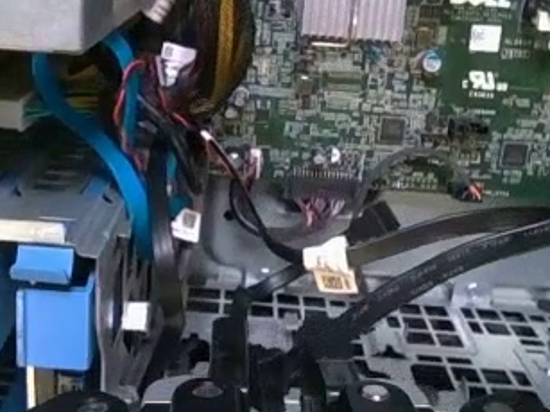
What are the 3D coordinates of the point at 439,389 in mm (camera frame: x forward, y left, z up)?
(305, -67, -74)

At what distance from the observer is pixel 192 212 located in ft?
0.961

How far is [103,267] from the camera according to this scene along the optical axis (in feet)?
0.681

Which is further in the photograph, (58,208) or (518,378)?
(518,378)

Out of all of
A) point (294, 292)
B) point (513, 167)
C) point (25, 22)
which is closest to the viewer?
point (25, 22)

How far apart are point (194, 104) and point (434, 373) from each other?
156 millimetres

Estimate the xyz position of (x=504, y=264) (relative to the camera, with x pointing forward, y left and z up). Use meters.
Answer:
(0.371, -0.115, -0.028)

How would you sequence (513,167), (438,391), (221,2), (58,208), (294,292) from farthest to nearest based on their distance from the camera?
(294,292)
(513,167)
(438,391)
(221,2)
(58,208)

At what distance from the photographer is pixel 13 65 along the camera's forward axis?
25.4 centimetres

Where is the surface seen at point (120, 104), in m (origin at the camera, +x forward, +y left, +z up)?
(0.225, 0.050, 0.033)

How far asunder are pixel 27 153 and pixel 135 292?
67 mm

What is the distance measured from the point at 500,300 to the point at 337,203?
0.106 m

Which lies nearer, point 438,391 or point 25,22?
point 25,22

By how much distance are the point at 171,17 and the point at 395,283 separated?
0.164m

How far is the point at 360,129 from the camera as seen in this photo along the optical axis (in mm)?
328

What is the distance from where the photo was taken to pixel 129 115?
0.771 ft

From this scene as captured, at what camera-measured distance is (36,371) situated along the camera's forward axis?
0.723 ft

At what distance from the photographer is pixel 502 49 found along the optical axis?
12.41 inches

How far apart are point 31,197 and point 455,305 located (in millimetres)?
234

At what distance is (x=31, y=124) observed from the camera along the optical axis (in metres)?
0.252

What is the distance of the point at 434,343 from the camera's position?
1.108 feet

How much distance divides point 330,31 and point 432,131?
6.8 cm

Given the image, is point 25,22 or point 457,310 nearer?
point 25,22
